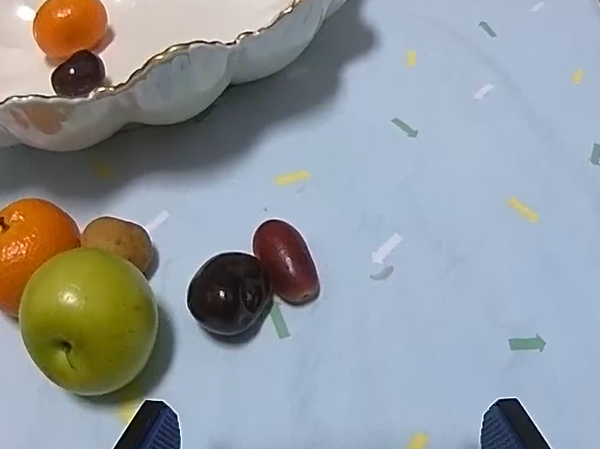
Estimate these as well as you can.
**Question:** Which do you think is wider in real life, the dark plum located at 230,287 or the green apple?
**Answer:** green apple

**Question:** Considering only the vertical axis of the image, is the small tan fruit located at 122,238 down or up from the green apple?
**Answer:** up

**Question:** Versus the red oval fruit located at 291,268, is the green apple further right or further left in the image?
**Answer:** left

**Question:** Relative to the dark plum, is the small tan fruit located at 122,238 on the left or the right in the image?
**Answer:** left

